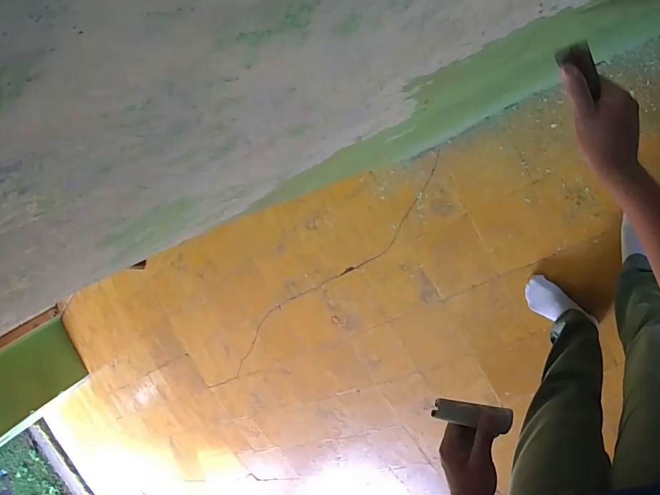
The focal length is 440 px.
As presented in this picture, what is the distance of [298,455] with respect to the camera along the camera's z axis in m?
1.913

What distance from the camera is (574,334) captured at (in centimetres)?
91.4

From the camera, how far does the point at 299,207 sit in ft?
4.666

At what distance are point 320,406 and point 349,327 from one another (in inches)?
17.43

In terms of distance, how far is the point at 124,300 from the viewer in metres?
2.316

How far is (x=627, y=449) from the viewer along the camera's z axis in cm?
48.2

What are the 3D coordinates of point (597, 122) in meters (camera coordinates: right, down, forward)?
(0.258, -0.128, 0.364)

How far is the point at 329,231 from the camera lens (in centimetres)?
140.7

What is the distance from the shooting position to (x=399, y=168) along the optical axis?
3.948 feet

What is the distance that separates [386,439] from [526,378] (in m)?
0.648

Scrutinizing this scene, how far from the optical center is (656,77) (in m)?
0.768

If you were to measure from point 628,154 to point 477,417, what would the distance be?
0.335 metres

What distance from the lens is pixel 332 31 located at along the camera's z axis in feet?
0.682

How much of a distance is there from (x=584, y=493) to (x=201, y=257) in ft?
5.205

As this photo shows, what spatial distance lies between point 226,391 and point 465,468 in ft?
5.845

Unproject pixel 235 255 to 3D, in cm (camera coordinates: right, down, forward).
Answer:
(-36.3, 2.8, 165.2)

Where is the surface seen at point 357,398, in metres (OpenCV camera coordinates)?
(0.084, 0.558, 1.579)
